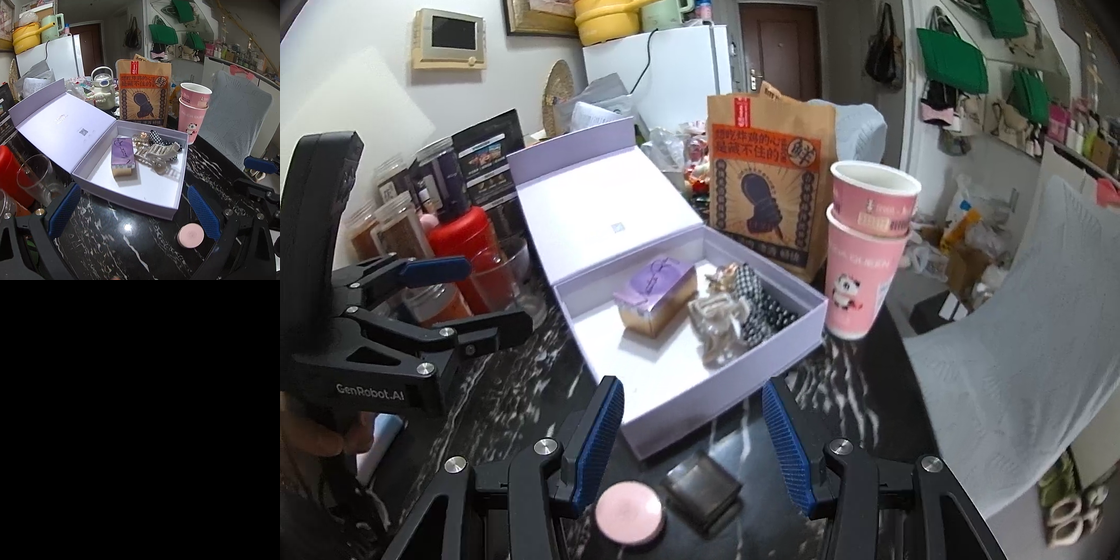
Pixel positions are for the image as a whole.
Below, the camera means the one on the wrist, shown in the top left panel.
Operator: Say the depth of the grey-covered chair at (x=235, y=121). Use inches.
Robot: It's 26.9 in away.
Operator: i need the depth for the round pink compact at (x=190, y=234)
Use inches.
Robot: Its depth is about 7.1 in.
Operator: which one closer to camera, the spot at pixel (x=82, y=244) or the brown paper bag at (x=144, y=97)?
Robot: The spot at pixel (x=82, y=244) is closer to the camera.
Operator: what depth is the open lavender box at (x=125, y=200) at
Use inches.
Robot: The open lavender box at (x=125, y=200) sits about 9.0 in away.
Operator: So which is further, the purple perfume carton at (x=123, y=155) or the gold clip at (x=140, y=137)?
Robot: The gold clip.
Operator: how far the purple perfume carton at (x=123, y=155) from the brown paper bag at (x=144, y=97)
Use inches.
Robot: Around 7.4 in.
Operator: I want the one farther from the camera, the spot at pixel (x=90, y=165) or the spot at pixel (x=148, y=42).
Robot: the spot at pixel (x=148, y=42)
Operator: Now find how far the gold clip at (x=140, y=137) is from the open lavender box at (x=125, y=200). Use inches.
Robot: Straight line: 7.5 in.
